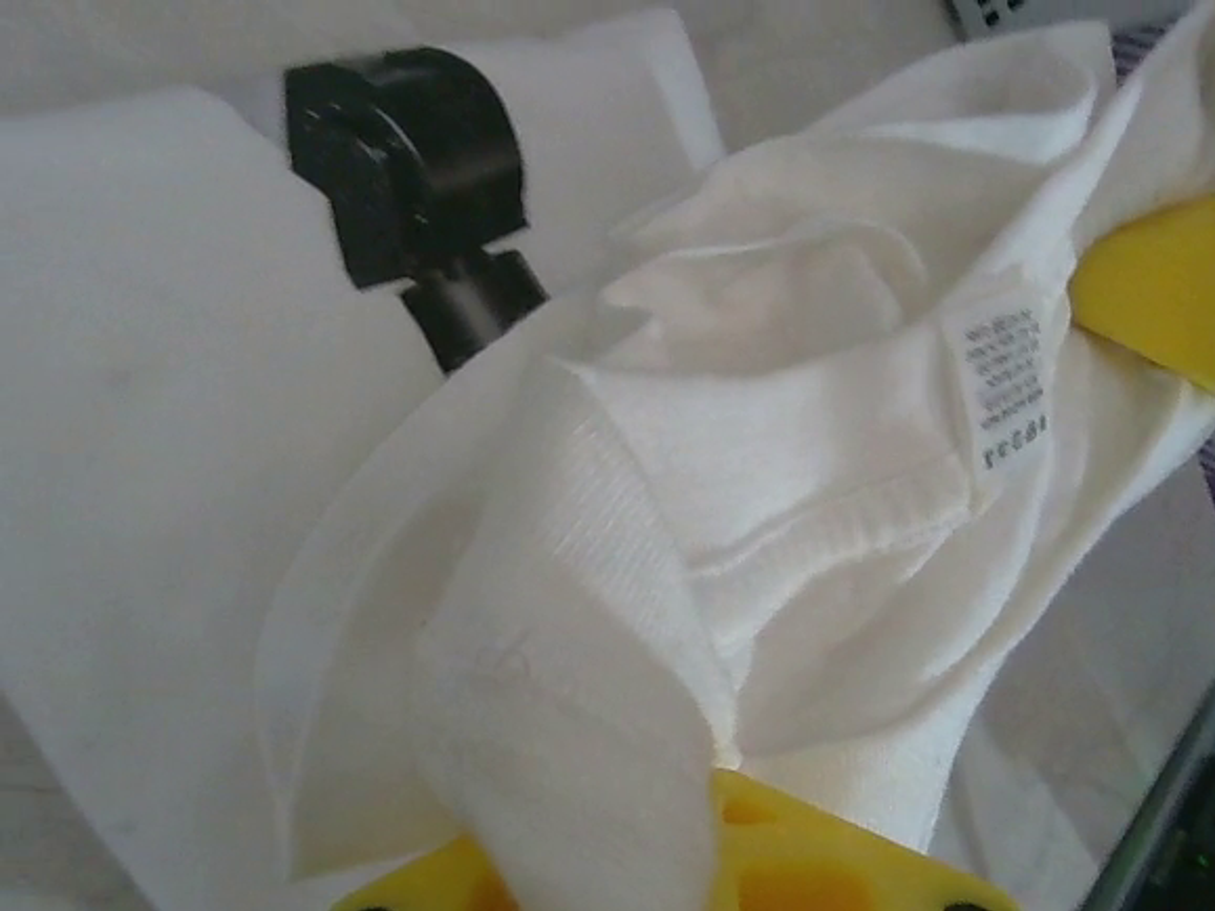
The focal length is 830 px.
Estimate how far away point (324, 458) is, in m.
0.183
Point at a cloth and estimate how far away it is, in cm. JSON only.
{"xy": [748, 513], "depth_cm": 10.1}
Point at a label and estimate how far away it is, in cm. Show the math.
Position in the image: (991, 330)
Opposite edges: (990, 296), (1023, 460)
Size in pixels = sqrt((1023 - 990)^2 + (460 - 296)^2) = 167 px
Actual size: about 2.5 cm
Depth = focal length * actual size / size in pixels = 830 * 2.5 / 167 = 12.4 cm
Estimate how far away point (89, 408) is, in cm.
15.7
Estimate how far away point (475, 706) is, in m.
0.068
